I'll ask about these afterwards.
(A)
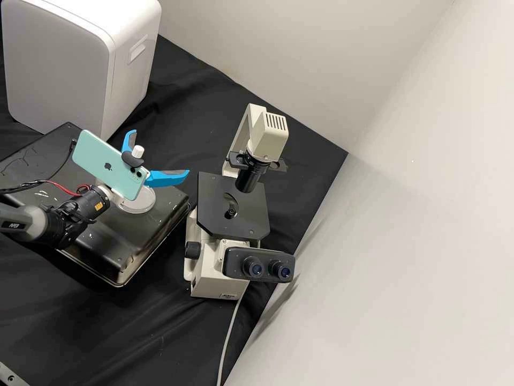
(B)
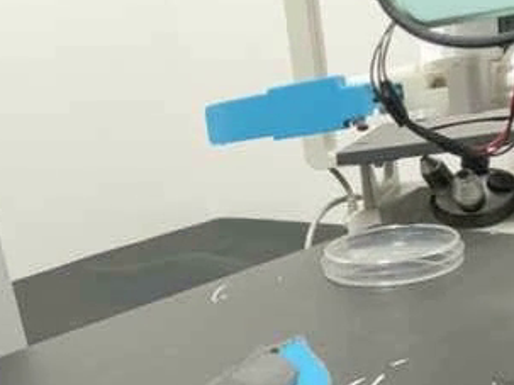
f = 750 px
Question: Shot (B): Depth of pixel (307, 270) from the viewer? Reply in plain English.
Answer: From where the picture was taken, pixel (307, 270) is about 50.8 centimetres away.

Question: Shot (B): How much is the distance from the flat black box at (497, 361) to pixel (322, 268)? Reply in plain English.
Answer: The flat black box at (497, 361) and pixel (322, 268) sit about 19.3 centimetres from each other.

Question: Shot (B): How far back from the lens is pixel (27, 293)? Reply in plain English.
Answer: From the look of it, pixel (27, 293) is 112.2 centimetres from the camera.

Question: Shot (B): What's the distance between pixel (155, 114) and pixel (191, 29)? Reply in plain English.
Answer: The distance separating pixel (155, 114) and pixel (191, 29) is roughly 16.1 centimetres.

